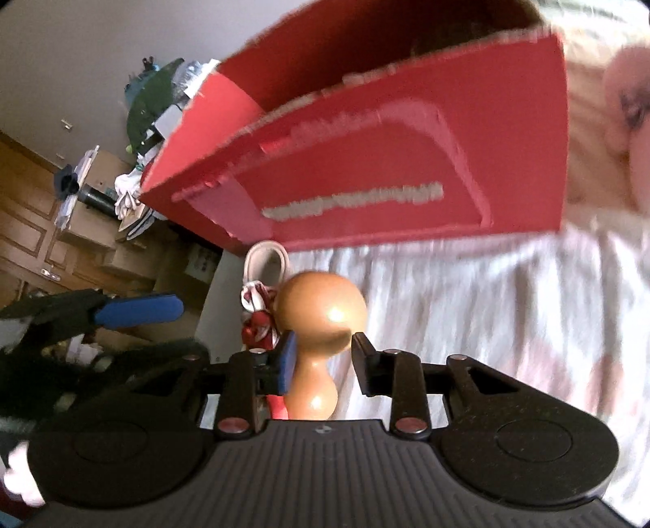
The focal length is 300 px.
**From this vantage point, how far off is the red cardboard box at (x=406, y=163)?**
122 millimeters, roughly.

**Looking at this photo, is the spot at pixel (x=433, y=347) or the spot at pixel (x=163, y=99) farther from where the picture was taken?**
The spot at pixel (x=163, y=99), it's more distant.

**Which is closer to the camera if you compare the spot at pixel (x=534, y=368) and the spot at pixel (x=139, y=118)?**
The spot at pixel (x=534, y=368), by the look of it.

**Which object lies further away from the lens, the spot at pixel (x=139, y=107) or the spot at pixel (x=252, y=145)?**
The spot at pixel (x=139, y=107), it's more distant.

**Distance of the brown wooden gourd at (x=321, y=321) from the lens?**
It's roughly 144 millimeters from the lens.

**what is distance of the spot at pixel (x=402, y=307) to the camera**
Approximately 187 millimeters.

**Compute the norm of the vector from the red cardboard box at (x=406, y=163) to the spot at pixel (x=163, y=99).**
Approximately 677 millimeters.

